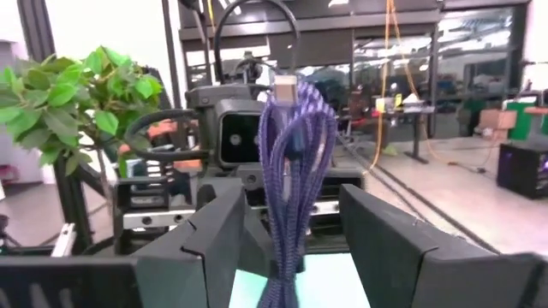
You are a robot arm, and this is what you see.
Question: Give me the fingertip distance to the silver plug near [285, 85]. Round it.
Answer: about 0.04 m

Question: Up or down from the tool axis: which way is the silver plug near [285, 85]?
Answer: up

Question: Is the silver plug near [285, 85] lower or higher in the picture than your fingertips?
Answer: higher

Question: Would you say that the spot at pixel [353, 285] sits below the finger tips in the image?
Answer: yes

